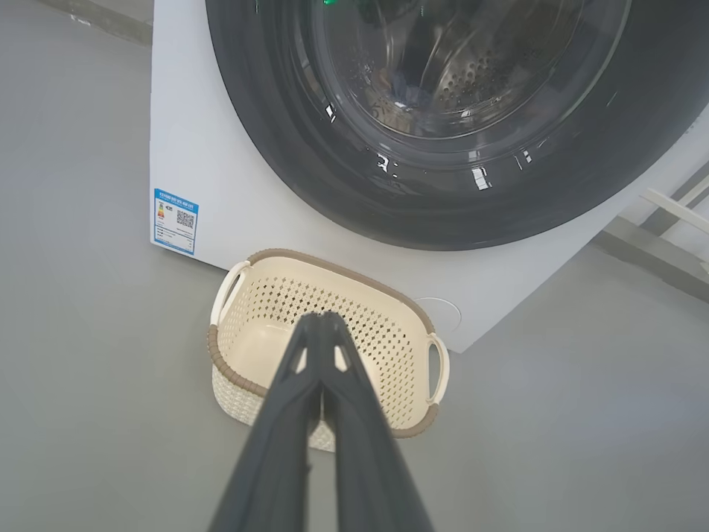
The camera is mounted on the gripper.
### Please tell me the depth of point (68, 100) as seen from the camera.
It's about 69cm away.

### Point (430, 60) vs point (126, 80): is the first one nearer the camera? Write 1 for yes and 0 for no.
1

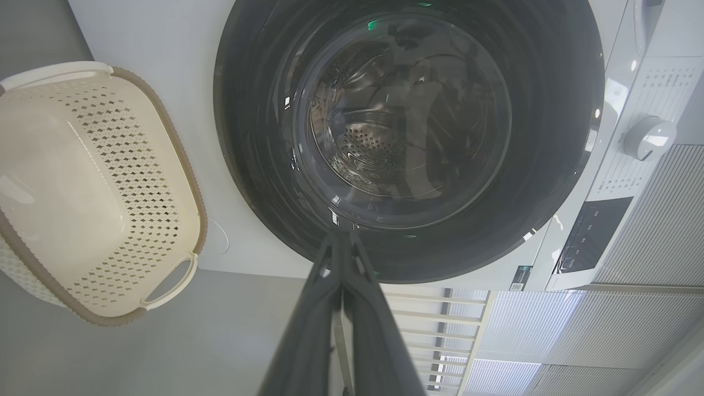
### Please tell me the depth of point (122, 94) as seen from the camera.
It's about 33cm away.

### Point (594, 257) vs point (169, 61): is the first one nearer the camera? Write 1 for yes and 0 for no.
0

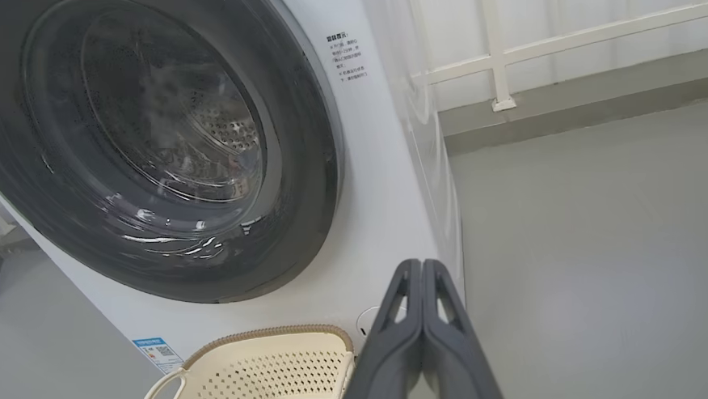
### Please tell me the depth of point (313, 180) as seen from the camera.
It's about 43cm away.

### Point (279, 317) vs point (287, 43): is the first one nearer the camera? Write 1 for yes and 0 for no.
0

